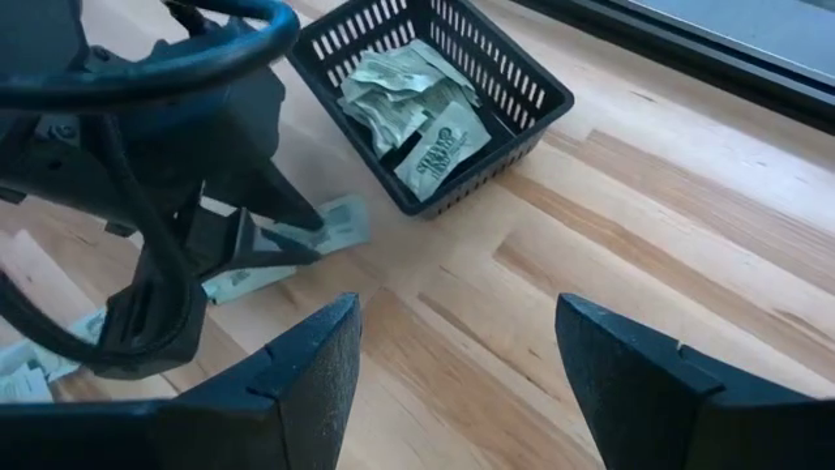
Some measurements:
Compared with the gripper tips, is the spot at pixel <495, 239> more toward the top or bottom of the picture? top
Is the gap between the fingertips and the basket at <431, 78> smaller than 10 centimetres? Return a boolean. false
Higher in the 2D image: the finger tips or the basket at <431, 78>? the basket at <431, 78>
